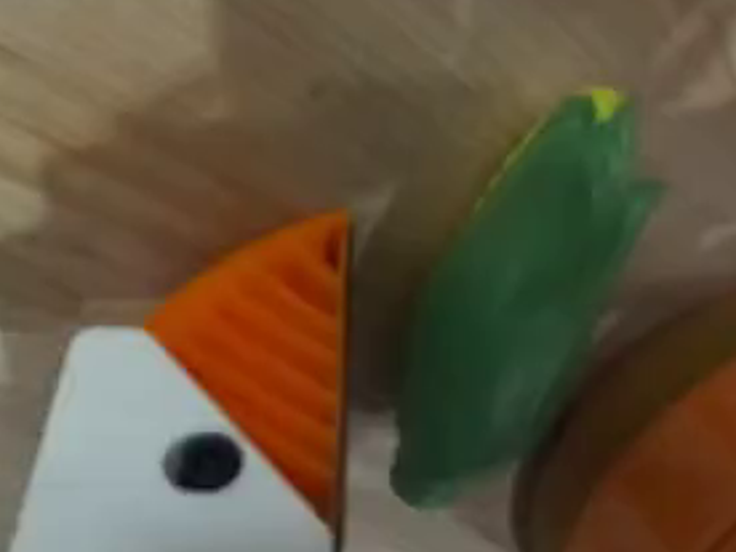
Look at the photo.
What is the Euclidean distance between the spot at pixel x=28, y=225 and the vegetable at x=521, y=305?
A) 1.7 centimetres B) 3.0 centimetres C) 5.4 centimetres D) 9.8 centimetres
-> D) 9.8 centimetres
What is the Euclidean distance between the spot at pixel x=348, y=36 and the spot at pixel x=358, y=124?
-> 1.7 centimetres.
What is the Euclidean distance between the spot at pixel x=550, y=481 and the spot at pixel x=710, y=17?
A) 11.3 centimetres B) 2.6 centimetres C) 5.4 centimetres D) 23.5 centimetres
-> A) 11.3 centimetres
What is the Euclidean distance between the spot at pixel x=20, y=204 and the spot at pixel x=422, y=377?
A) 4.1 centimetres B) 8.7 centimetres C) 0.9 centimetres D) 2.0 centimetres
-> B) 8.7 centimetres
Does the camera see the spot at pixel x=550, y=481 from a shorter distance than the vegetable at x=521, y=305?
A) Yes B) No
-> B) No
